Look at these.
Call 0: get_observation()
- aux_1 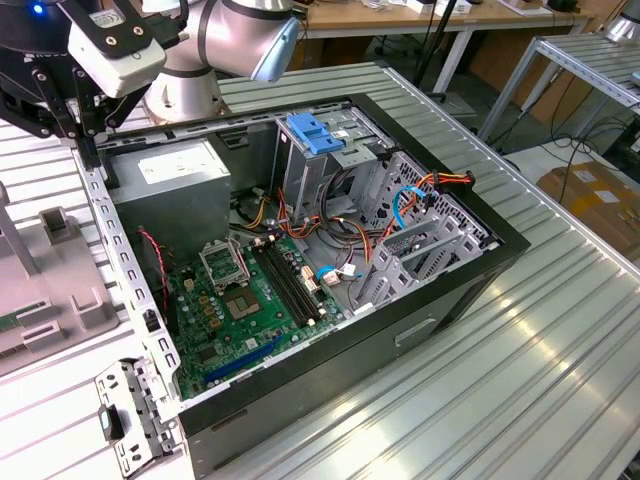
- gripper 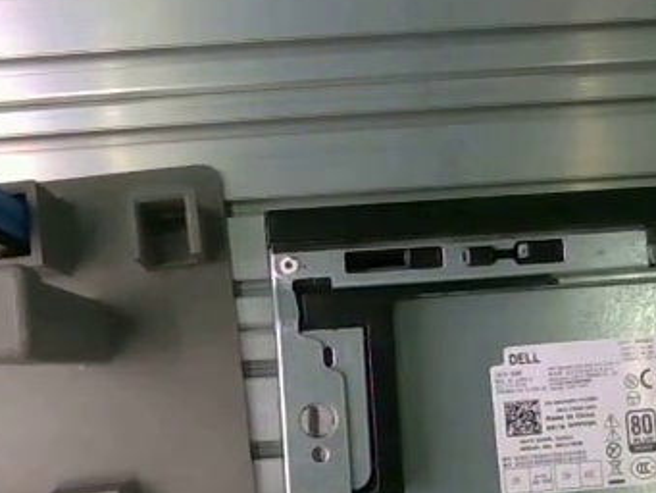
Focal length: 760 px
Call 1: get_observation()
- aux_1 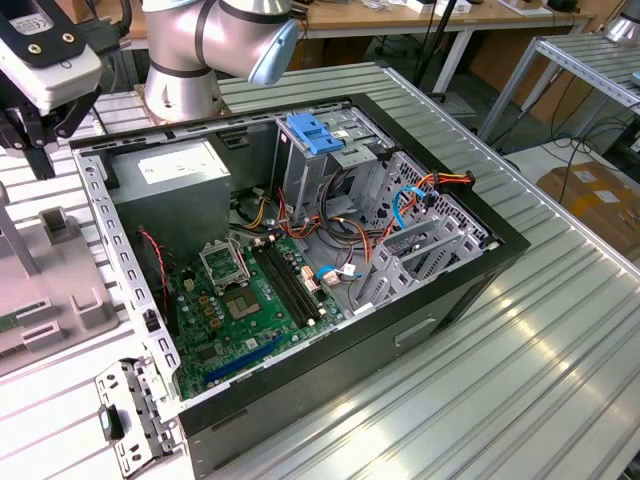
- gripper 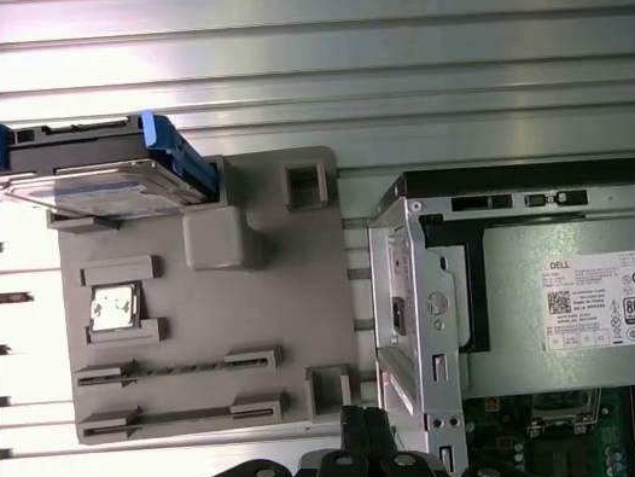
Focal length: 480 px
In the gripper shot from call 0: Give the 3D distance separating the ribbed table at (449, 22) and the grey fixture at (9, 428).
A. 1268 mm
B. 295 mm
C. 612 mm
B. 295 mm
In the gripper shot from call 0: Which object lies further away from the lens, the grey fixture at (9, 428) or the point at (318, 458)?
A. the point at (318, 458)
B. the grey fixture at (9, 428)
B. the grey fixture at (9, 428)
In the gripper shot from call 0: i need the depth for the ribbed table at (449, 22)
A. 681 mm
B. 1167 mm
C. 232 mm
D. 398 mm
D. 398 mm
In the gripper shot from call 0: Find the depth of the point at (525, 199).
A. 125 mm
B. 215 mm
B. 215 mm
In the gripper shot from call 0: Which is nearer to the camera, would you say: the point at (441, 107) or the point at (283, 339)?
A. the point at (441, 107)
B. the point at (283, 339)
B. the point at (283, 339)
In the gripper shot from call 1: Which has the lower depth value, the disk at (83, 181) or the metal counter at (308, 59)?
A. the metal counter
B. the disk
B. the disk
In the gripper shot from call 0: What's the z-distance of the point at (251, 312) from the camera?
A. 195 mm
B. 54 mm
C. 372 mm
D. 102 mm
C. 372 mm
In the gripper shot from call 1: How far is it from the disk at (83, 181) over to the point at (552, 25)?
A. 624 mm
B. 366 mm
B. 366 mm
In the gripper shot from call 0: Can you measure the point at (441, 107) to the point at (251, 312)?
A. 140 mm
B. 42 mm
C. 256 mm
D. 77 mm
A. 140 mm
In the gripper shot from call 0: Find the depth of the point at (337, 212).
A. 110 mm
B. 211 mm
B. 211 mm
